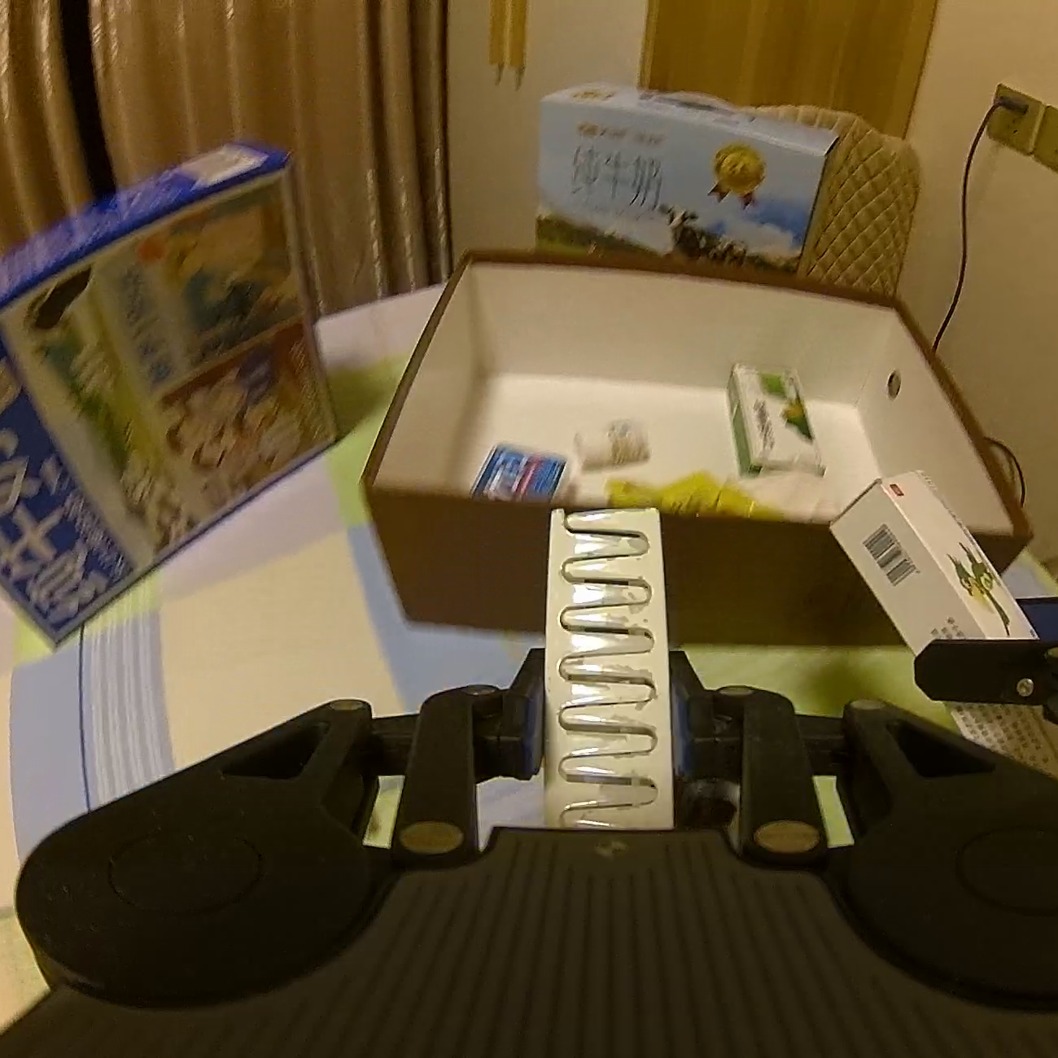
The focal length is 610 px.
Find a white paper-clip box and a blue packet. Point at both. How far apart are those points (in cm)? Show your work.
White paper-clip box: pixel (607, 652), depth ≈ 13.2 cm
Blue packet: pixel (520, 473), depth ≈ 38.3 cm
Offset in the image plane ≈ 8.1 cm
Depth offset = 38.3 − 13.2 = 25.1 cm
Straight-line distance = √(offset in the image plane² + depth offset²) = √(8.1² + 25.1²) = 26.4 cm
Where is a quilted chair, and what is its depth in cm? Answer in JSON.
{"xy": [870, 204], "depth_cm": 75.9}
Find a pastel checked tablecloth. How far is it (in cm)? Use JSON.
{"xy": [260, 587], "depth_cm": 34.5}
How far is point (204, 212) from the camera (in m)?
0.24
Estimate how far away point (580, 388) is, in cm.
49.9
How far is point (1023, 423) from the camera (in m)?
0.79
